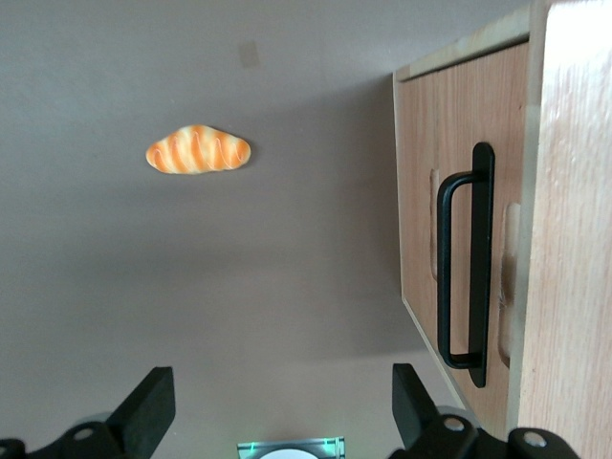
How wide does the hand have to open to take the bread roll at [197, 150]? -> 6.1 cm
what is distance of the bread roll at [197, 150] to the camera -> 47.9 cm
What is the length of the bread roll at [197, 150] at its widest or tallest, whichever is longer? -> 13.6 cm
